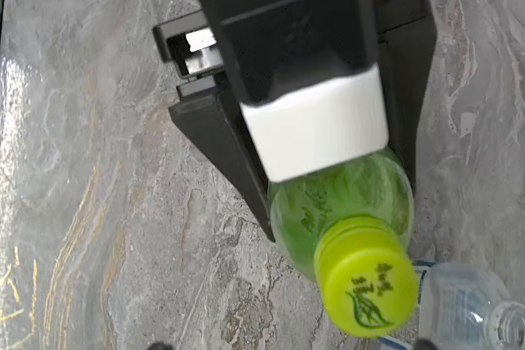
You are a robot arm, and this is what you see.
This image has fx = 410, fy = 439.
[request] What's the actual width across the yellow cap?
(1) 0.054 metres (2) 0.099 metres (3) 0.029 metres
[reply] 3
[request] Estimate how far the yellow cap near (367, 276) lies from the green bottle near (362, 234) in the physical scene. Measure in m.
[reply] 0.013 metres
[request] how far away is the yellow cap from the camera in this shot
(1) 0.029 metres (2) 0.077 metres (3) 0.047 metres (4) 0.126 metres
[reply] 4
